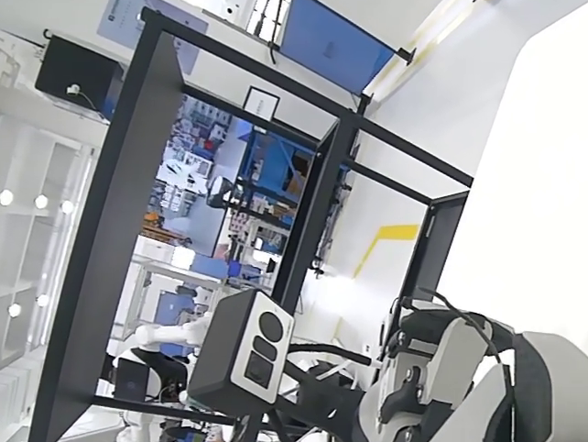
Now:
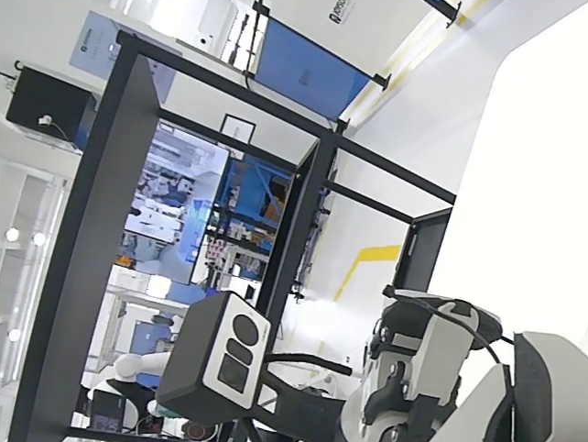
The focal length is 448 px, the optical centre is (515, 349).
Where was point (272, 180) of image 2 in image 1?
[295, 154]
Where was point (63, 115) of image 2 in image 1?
[91, 84]
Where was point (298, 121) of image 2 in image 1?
[319, 100]
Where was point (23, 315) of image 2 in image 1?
[51, 282]
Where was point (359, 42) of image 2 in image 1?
[384, 15]
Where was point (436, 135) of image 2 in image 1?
[458, 113]
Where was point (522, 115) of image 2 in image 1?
[540, 103]
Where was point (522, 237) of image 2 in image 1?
[534, 228]
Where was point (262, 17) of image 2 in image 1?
out of view
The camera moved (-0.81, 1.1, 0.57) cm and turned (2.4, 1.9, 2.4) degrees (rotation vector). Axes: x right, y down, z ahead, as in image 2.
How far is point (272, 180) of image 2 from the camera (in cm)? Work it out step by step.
Same point in image 1: (295, 154)
Lens distortion: too large to triangulate
Depth ≈ 350.1 cm
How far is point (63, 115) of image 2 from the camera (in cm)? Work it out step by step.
Same point in image 1: (91, 84)
Lens distortion: too large to triangulate
Depth ≈ 286.9 cm
